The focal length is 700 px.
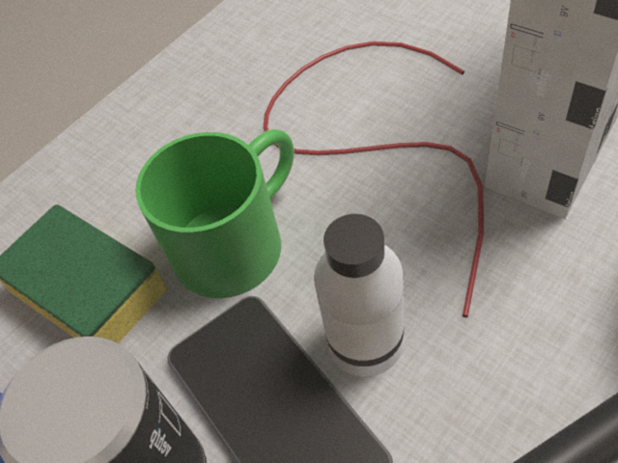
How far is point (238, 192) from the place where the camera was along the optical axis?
494 mm

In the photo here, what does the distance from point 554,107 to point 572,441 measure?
0.204 metres

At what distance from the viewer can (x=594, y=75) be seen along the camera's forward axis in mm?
370

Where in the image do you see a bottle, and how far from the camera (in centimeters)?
(360, 296), 35.5 centimeters

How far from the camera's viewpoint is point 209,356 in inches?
17.26

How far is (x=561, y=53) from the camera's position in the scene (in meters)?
0.372

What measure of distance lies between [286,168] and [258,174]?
65mm

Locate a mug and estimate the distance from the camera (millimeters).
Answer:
[209, 195], 497 millimeters

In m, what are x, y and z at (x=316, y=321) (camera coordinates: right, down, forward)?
(0.005, 0.058, 0.452)

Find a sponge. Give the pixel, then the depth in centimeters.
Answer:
(79, 277), 45.3 centimeters

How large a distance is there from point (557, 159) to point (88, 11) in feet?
5.604

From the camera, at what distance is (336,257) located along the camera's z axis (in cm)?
34.0

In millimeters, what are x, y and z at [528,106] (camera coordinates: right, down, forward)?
(131, -74, 414)

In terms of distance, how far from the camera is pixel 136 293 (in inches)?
17.74

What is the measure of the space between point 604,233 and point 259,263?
23.1 centimetres

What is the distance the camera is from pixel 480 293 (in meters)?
0.449

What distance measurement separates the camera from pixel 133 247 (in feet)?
1.650

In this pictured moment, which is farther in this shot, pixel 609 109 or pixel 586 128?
pixel 609 109
